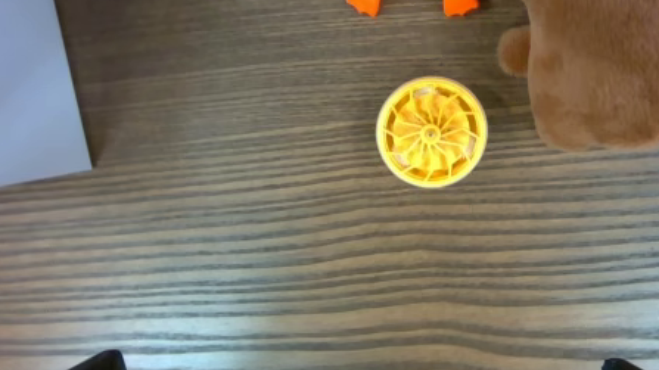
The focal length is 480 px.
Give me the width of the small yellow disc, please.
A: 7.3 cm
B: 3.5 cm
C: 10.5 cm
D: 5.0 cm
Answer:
D: 5.0 cm
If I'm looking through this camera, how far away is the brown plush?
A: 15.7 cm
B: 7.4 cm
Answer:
A: 15.7 cm
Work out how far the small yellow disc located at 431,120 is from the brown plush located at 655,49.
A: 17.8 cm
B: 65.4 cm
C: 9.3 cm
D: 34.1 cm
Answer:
C: 9.3 cm
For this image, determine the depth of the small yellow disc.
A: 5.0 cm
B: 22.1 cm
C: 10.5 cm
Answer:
B: 22.1 cm
